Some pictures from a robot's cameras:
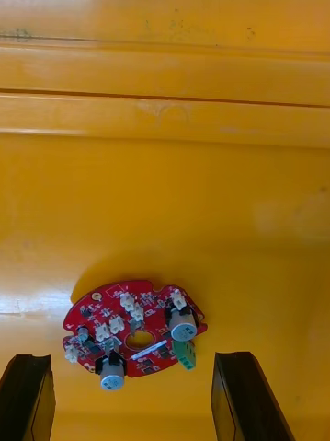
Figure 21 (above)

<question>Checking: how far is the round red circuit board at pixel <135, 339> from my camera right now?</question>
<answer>25.0 centimetres.</answer>
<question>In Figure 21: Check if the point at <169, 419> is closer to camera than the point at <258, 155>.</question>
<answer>No.</answer>
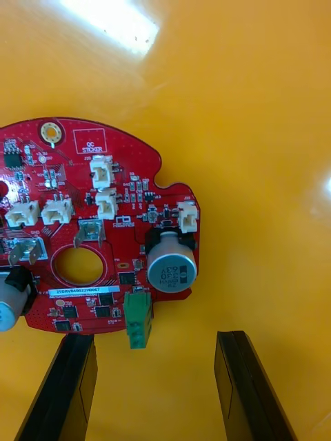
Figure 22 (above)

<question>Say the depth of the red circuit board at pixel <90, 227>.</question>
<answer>9.3 centimetres.</answer>
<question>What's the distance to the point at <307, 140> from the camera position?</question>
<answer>9.9 centimetres.</answer>
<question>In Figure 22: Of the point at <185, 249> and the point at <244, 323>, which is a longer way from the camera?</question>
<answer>The point at <244, 323>.</answer>
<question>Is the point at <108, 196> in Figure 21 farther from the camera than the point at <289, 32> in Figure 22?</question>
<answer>Yes.</answer>
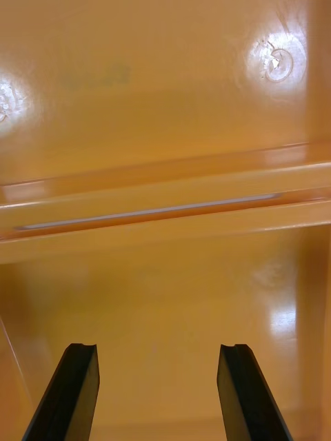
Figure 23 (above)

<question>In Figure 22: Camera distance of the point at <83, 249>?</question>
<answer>10.4 centimetres.</answer>
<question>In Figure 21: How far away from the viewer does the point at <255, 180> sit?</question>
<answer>21.2 centimetres.</answer>
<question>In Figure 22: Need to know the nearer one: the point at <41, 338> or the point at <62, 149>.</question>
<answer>The point at <62, 149>.</answer>
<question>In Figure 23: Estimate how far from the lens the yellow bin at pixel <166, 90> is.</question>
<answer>19.5 centimetres.</answer>
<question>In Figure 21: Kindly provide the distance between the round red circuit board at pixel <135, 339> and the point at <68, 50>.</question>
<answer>19.1 centimetres.</answer>
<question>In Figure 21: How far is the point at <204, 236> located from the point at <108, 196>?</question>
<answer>6.4 centimetres.</answer>
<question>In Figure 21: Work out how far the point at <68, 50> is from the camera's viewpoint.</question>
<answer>12.0 centimetres.</answer>
